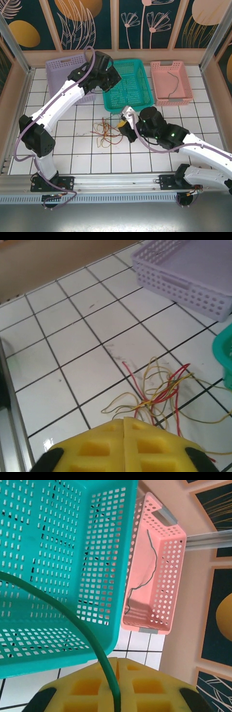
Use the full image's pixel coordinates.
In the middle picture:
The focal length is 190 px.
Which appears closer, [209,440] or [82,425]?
[209,440]

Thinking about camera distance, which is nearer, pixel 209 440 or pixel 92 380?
pixel 209 440

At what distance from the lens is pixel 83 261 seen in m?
0.62

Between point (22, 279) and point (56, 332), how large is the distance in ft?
0.94

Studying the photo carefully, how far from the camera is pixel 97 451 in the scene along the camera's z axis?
2.83 inches

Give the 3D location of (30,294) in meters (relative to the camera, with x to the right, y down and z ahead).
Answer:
(-0.250, -0.178, 0.559)

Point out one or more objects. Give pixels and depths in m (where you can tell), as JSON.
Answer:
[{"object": "tiled table", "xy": [86, 336], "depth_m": 0.431}, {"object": "lilac basket", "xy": [206, 283]}]

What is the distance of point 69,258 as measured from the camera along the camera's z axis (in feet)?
2.06

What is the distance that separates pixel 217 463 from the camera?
0.26 metres

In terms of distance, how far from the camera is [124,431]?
74 millimetres

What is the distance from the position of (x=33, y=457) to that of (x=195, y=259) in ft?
1.96

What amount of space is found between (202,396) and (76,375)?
0.767ft

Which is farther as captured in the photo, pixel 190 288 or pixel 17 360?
pixel 17 360

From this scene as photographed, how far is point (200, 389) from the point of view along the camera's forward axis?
322 millimetres

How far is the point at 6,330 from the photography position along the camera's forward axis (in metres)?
0.49

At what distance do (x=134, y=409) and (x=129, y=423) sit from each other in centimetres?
24.4

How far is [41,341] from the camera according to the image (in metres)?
0.45

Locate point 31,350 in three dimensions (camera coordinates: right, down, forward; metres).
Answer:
(-0.191, -0.012, 0.435)
